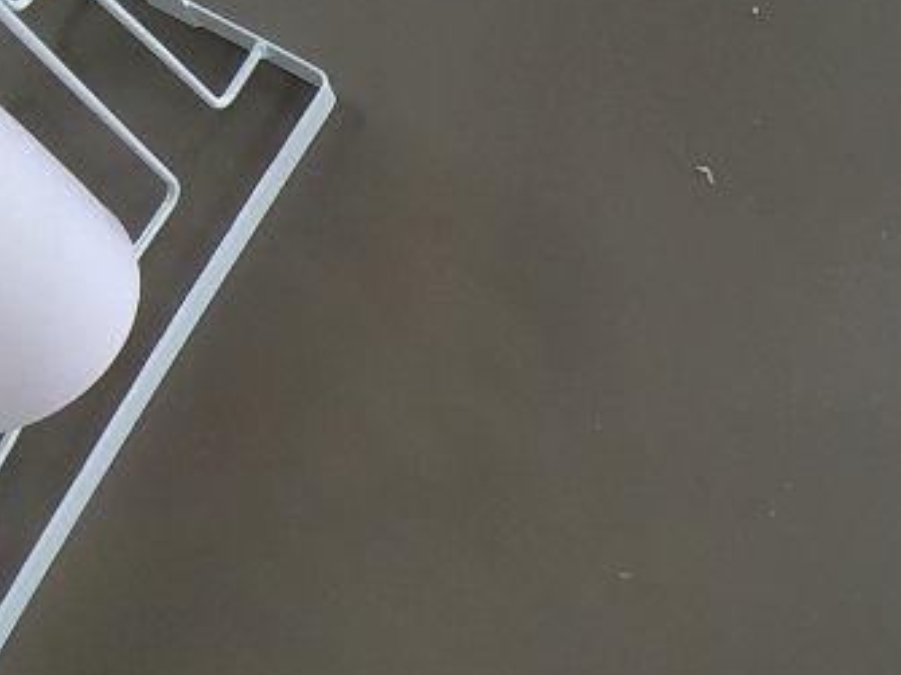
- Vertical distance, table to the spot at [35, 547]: 0.0 centimetres
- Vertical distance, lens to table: 40.2 centimetres
